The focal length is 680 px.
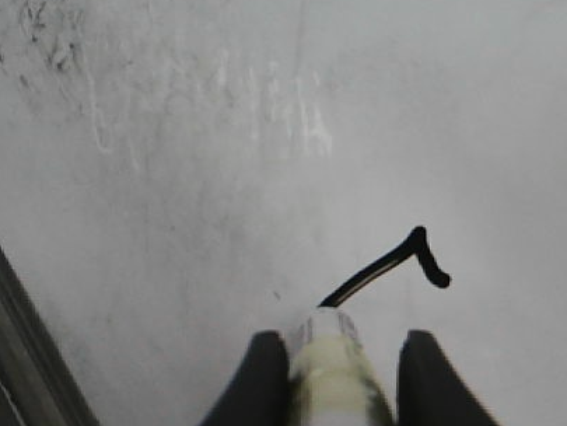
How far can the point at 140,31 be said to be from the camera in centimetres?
22.9

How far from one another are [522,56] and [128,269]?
13.1 centimetres

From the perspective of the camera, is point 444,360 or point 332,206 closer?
point 444,360

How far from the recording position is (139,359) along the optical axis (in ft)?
0.688

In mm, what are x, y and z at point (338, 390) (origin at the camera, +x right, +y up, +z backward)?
(8, -26, -102)

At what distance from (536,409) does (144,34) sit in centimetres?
16.3

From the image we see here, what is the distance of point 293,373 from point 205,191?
10.4 centimetres

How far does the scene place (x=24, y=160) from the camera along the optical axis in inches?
9.60

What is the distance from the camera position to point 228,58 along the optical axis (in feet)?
0.691

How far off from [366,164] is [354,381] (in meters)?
0.090

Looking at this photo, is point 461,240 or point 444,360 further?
point 461,240

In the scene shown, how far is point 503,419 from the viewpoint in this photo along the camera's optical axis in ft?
0.524

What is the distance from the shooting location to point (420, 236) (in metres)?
0.176

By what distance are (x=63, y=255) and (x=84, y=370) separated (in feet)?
0.124

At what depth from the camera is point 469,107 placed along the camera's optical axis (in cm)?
17.3

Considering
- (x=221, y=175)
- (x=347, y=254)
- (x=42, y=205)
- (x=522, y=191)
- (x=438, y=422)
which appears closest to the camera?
(x=438, y=422)

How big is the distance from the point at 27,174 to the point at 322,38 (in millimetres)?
115

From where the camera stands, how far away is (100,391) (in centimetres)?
21.3

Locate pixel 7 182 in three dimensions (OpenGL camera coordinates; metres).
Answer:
(-0.094, 0.010, -0.246)

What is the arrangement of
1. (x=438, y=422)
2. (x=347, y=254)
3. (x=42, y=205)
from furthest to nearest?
(x=42, y=205), (x=347, y=254), (x=438, y=422)

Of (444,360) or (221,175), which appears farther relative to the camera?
(221,175)

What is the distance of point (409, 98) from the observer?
0.594ft

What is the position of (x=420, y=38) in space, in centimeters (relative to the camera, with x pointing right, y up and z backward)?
(3.7, 4.7, -18.2)
